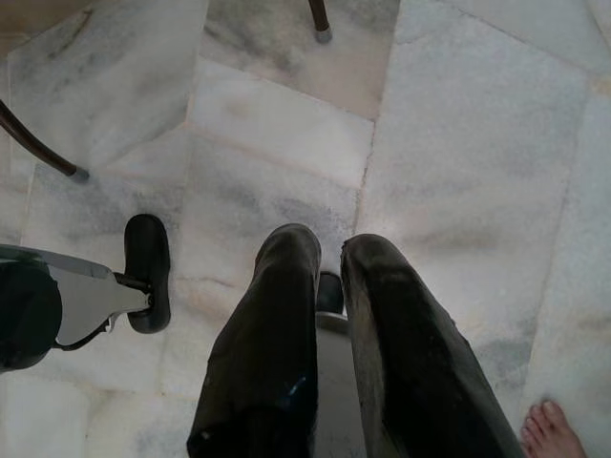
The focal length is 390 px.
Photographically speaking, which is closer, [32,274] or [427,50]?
[32,274]

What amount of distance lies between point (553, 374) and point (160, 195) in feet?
2.373

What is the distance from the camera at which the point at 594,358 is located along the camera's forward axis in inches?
24.99

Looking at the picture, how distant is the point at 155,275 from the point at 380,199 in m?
0.382

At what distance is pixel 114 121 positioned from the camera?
2.104 feet

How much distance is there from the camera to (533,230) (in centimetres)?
63.2

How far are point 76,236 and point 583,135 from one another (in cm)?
86.1

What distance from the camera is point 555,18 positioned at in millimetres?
617

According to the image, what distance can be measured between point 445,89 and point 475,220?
0.222m

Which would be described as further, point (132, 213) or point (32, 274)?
point (132, 213)

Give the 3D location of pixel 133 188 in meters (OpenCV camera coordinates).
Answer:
(-0.287, -0.061, 0.644)

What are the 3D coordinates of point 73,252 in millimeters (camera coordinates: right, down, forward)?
(-391, 47, 650)

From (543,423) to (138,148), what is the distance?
2.655 ft

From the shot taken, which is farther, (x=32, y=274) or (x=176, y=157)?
(x=176, y=157)

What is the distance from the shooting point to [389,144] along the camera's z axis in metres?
0.630

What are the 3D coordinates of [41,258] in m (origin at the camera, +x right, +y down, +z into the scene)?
(-0.244, 0.031, 0.356)

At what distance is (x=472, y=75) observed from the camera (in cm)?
62.3

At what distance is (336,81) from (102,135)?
1.316 feet

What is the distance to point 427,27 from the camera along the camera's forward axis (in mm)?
622

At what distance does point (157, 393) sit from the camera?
652 mm

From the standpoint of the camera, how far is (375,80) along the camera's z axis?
0.627 meters
